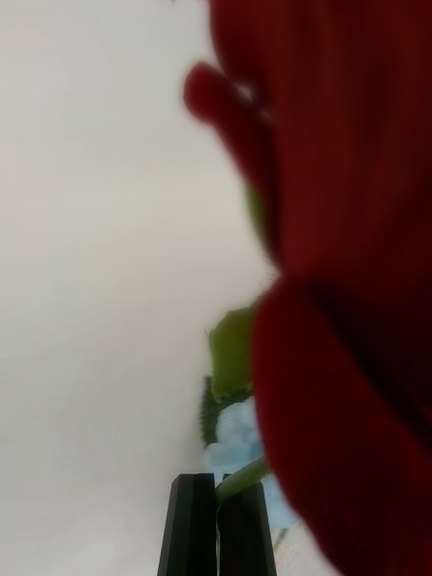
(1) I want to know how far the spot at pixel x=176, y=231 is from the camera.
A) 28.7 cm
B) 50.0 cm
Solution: A)
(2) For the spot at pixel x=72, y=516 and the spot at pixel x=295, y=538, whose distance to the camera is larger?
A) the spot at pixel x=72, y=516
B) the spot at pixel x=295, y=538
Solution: B)
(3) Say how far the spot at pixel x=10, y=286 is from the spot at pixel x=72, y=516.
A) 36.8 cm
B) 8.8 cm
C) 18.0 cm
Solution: C)
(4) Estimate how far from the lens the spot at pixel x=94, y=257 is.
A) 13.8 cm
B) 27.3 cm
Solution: B)
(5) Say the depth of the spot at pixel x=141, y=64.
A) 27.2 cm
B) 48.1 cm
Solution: A)
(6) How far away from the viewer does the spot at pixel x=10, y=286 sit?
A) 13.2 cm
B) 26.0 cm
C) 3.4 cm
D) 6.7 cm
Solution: B)
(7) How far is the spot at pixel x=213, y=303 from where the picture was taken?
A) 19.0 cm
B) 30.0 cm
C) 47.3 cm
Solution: B)
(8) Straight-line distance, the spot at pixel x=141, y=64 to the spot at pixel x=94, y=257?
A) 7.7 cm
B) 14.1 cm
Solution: B)
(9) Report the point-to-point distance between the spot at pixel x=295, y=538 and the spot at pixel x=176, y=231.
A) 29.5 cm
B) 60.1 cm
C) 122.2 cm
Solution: A)
